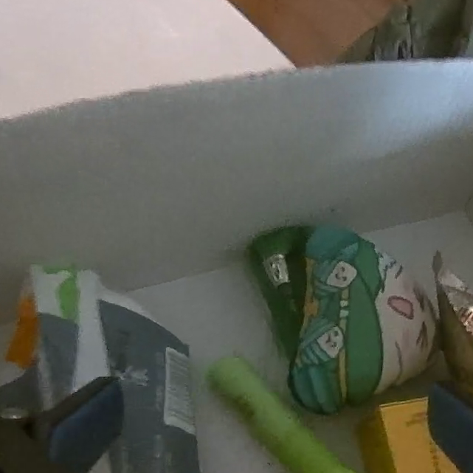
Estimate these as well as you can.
With an aperture of 10 cm, is the gripper wide enough for the green-white pouch? Return JSON.
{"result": true}
Getting the green tube to the white cardboard box located at [172, 168] means moving it which way on screen, right or left? Return JSON.
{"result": "left"}
The green-white pouch is fixed in place; which horizontal direction should the white cardboard box located at [172, 168] be shifted to reach it? Return JSON.
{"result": "right"}
Where is the green tube vertically in the frame compared to the white cardboard box located at [172, 168], up or down? Return JSON.
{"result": "down"}
If the green tube is your reference, is the green-white pouch up or down in this image? Return JSON.
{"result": "up"}
